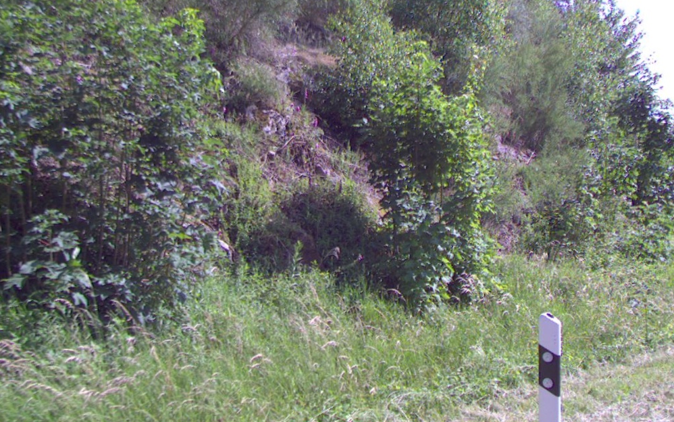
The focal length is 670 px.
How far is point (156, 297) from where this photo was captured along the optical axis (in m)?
6.67

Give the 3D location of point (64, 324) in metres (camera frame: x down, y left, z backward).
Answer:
(0.86, 2.17, -5.14)

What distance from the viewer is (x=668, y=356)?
27.8 ft

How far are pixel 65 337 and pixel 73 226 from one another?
99cm

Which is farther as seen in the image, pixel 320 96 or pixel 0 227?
pixel 320 96

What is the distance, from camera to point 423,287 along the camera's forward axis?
825 cm

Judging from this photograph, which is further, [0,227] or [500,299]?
[500,299]

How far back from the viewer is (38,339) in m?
4.93

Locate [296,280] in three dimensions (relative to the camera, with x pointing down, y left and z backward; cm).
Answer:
(80, 48, -795)

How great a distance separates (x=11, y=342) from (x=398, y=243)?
197 inches

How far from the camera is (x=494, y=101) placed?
1513 cm

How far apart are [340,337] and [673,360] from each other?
426 cm

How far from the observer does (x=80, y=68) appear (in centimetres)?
526

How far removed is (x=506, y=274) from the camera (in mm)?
10254

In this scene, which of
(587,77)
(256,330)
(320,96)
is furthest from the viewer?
(587,77)

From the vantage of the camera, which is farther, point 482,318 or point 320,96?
point 320,96

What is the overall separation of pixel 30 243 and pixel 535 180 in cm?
1029

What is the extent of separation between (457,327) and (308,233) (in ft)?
8.02

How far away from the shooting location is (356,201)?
10.2 meters

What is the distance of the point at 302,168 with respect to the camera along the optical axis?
34.0 feet

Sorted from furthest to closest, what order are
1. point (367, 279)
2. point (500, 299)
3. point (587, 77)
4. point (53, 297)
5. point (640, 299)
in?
point (587, 77), point (640, 299), point (500, 299), point (367, 279), point (53, 297)

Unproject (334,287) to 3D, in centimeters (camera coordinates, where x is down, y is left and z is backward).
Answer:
(88, 3, -799)

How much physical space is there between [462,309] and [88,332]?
5.04 metres
